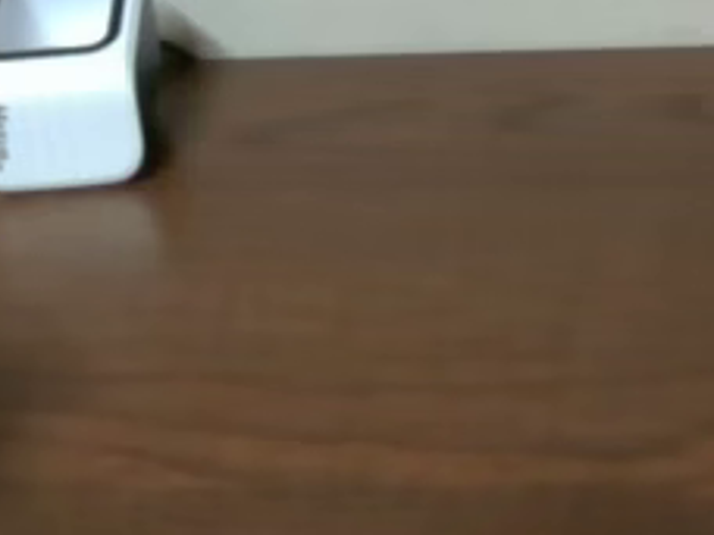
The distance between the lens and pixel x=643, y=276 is 41 cm.
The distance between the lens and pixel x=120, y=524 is 33 cm.
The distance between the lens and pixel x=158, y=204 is 49 cm.
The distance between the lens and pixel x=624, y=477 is 32 cm.
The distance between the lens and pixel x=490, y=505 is 32 cm.
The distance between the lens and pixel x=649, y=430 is 34 cm.
